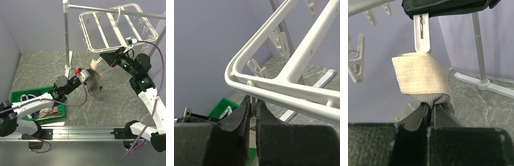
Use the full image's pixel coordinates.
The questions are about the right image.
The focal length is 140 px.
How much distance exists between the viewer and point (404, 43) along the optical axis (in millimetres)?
655

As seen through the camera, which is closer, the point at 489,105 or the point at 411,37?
the point at 489,105

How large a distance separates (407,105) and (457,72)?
33.5 centimetres

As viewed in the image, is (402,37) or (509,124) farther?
(402,37)

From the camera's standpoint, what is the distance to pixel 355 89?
548 mm

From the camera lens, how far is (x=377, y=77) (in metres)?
0.602

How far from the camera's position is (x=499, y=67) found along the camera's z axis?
67.2cm

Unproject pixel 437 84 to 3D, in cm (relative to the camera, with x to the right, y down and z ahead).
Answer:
(0.6, 0.2, 12.3)

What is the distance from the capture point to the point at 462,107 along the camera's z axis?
581 mm

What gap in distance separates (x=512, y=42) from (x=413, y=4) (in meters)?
0.575

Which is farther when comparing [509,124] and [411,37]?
[411,37]

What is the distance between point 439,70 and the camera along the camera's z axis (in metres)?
0.133

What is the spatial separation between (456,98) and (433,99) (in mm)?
534

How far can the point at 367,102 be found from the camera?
1.928ft

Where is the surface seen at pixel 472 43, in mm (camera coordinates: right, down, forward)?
(219, -208, 695)

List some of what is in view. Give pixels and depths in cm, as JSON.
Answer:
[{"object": "folded beige waistband", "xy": [418, 74], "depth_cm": 12.4}, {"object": "underwear", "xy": [431, 98], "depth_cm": 12.1}, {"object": "white clip", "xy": [421, 32], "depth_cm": 13.0}]

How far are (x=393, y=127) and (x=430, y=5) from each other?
0.123 meters

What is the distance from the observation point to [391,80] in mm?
647
